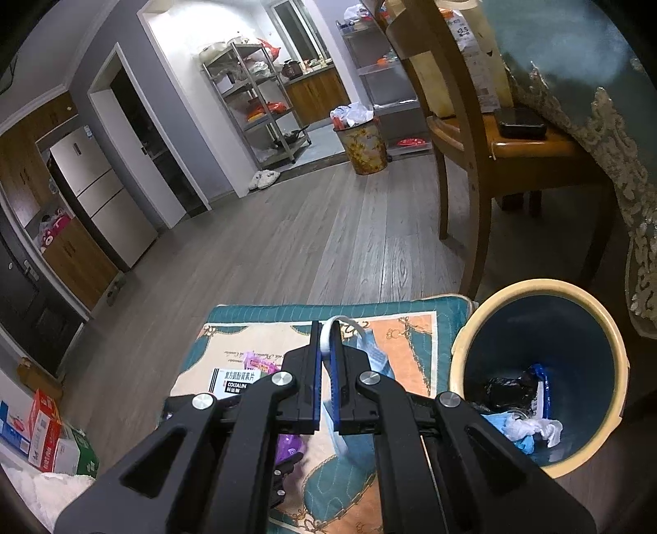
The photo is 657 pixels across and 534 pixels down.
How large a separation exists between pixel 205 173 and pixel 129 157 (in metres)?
1.124

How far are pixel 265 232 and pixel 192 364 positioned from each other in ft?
3.065

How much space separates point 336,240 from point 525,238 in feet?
2.285

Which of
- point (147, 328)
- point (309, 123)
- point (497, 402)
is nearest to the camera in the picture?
point (497, 402)

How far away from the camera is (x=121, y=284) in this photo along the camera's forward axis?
1952 mm

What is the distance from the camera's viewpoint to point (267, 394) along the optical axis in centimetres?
7.1

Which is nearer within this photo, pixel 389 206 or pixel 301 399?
pixel 301 399

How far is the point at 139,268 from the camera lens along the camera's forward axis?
201.7 centimetres

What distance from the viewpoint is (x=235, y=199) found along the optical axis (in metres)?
2.001

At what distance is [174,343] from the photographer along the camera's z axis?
92.8 centimetres

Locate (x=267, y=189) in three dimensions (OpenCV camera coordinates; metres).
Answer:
(-0.447, -0.614, 1.832)

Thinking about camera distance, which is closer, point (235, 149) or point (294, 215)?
point (294, 215)

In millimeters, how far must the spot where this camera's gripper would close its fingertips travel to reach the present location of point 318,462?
239

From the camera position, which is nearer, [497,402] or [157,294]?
[497,402]

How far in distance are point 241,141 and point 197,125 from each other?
19.32 inches

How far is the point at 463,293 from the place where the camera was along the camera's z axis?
19.94 inches

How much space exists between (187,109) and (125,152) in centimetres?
112.6

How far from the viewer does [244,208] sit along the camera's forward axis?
1.724 m

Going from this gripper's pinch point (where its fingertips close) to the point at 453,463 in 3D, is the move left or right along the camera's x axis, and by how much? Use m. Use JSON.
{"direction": "right", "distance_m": 0.033}

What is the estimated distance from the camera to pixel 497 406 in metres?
0.320

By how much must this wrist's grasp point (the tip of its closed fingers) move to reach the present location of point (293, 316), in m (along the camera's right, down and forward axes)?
(-0.060, 0.047, 0.317)

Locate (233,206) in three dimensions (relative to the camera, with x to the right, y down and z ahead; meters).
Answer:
(-0.733, -0.501, 1.877)

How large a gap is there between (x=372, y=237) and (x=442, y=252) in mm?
277

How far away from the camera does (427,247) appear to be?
0.770m

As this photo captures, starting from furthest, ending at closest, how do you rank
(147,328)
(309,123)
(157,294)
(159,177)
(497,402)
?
1. (309,123)
2. (159,177)
3. (157,294)
4. (147,328)
5. (497,402)

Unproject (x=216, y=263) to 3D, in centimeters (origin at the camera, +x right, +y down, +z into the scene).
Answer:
(-59.8, -3.5, 128.7)

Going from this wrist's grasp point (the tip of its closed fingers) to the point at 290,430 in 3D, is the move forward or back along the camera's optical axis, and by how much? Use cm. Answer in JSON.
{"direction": "back", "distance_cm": 6.2}
